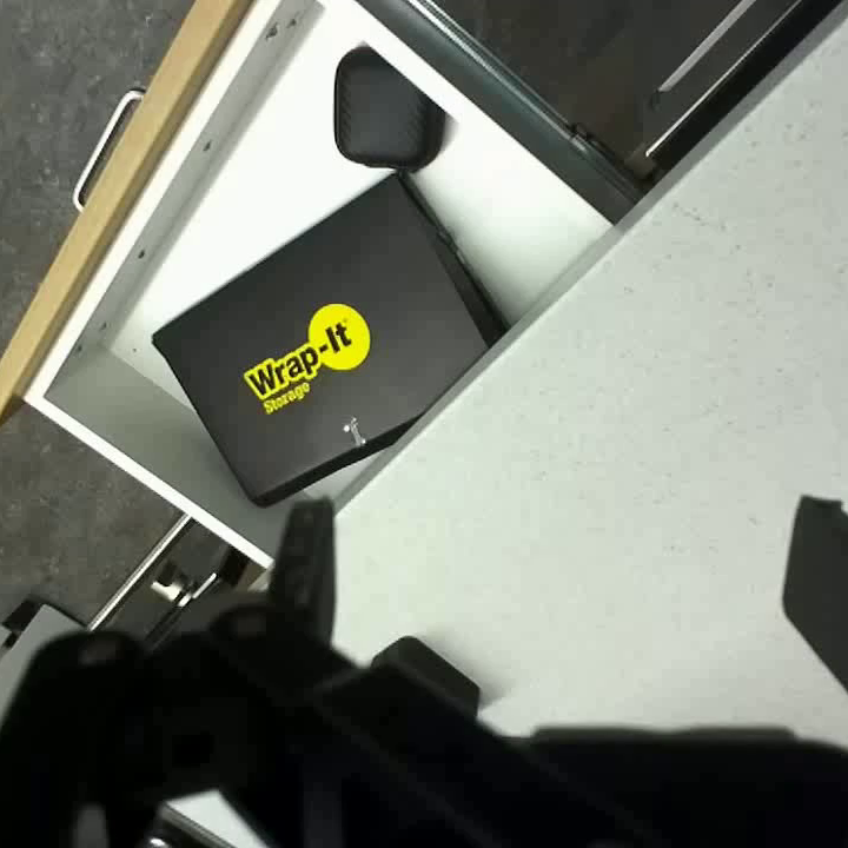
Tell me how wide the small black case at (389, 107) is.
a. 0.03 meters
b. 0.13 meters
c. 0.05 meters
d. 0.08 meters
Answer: d.
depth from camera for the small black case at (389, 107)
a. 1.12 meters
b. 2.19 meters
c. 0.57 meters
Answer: c.
